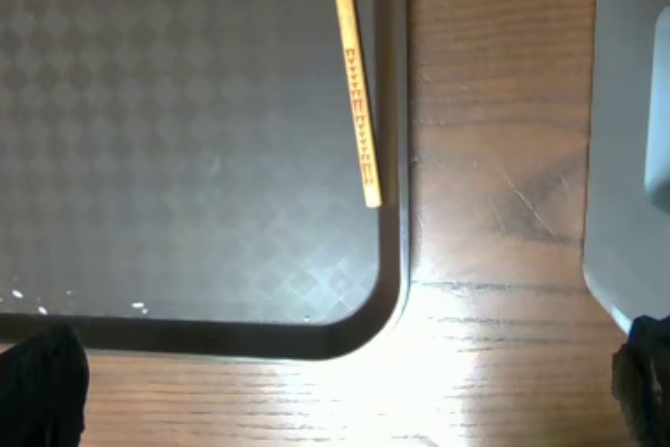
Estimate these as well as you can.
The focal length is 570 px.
**Question:** Does the grey dishwasher rack at (663,114) lie on the left-hand or right-hand side of the gripper?
**Answer:** right

**Question:** Is the wooden stick at (351,44) still farther away than 0.08 meters along the line the tool tip is pointing? Return a boolean.
**Answer:** True

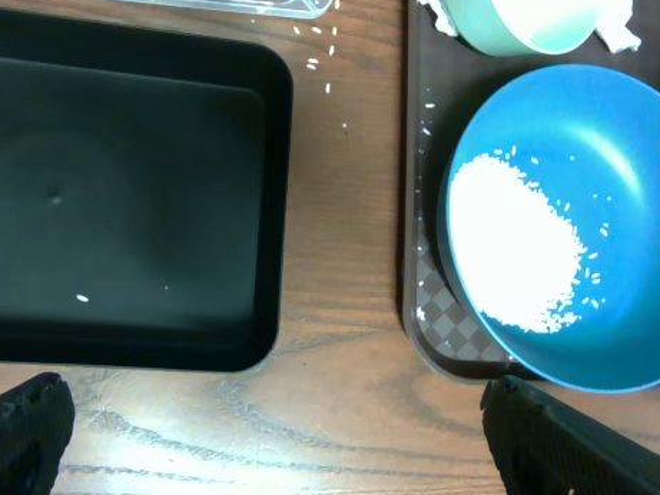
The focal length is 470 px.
**Question:** Does the black tray at (50,208) lie on the left-hand or right-hand side of the gripper?
**Answer:** left

**Question:** Is the black tray at (50,208) still farther away than 0.4 meters along the line the tool tip is pointing? Return a boolean.
**Answer:** False

